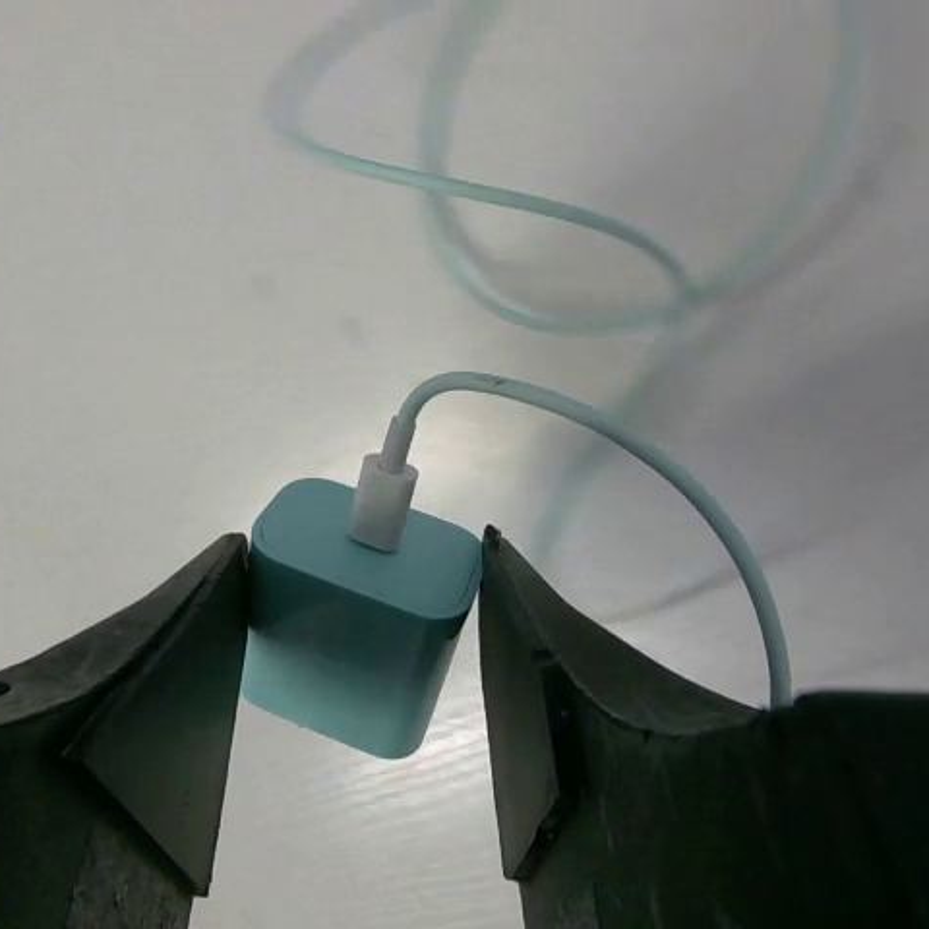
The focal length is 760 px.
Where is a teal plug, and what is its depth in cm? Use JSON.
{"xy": [357, 624], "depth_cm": 13.6}
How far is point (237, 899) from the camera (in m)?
0.295
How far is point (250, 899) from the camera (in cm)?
29.2
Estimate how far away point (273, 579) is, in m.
0.136
